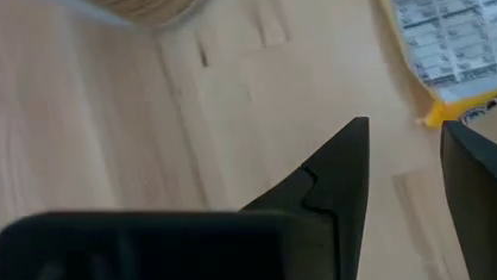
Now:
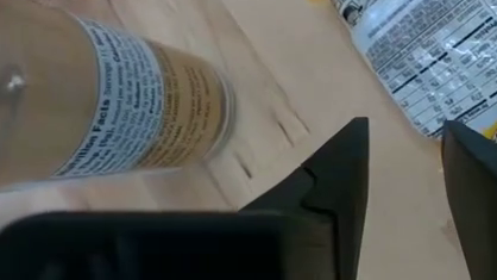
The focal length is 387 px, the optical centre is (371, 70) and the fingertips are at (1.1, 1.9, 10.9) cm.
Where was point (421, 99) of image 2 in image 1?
[432, 43]
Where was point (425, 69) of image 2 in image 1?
[449, 15]
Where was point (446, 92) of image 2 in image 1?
[460, 44]
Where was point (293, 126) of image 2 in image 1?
[271, 31]
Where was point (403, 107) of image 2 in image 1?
[408, 46]
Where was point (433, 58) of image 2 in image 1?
[462, 7]
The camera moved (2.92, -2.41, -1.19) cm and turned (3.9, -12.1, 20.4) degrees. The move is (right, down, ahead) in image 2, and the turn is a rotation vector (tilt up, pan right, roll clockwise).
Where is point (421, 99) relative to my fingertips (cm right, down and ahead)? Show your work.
Match in image 1: (432, 43)
Lens distortion: small
Corrected for the turn = (432, 43) rotated by (-3.9, 12.1, -20.4) degrees = (508, 33)
Shift in x = 508 − 421 = 87 px
Pixels from centre = 508 − 371 = 137 px
Depth = (focal length × move right − pixels from centre × move ahead) / shift = (387 × 2.92 − 137 × (-1.19)) / 87 = (1130.04 − (-163.03)) / 87 = 1293.07 / 87 = 14.9 cm
Right of the camera = (x − centre x) × depth / focal length = (421 − 371) × 14.9 / 387 = 1.9 cm
Down from the camera = (y − centre y) × depth / focal length = (99 − 70) × 14.9 / 387 = 1.1 cm
From the fingertips = (right, down, depth) − fingertips = (1.9, 1.1, 14.9) − (1.1, 1.9, 10.9) = (0.8, -0.8, 4.0) cm
If I closed now, would that point be between the fingertips? no
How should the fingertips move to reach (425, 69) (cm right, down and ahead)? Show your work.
Match in image 1: (449, 15)
Lens distortion: small
Corrected for the turn = (449, 15) rotated by (-3.9, 12.1, -20.4) degrees = (515, -1)
Shift in x = 515 − 425 = 90 px
Pixels from centre = 515 − 371 = 144 px
Depth = (focal length × move right − pixels from centre × move ahead) / shift = (387 × 2.92 − 144 × (-1.19)) / 90 = (1130.04 − (-171.36)) / 90 = 1301.4 / 90 = 14.5 cm
Right of the camera = (x − centre x) × depth / focal length = (425 − 371) × 14.5 / 387 = 2.0 cm
Down from the camera = (y − centre y) × depth / focal length = (69 − 70) × 14.5 / 387 = 0.0 cm
From the fingertips = (right, down, depth) − fingertips = (2.0, 0.0, 14.5) − (1.1, 1.9, 10.9) = (0.9, -1.9, 3.6) cm
If I closed now, would that point be between the fingertips? no
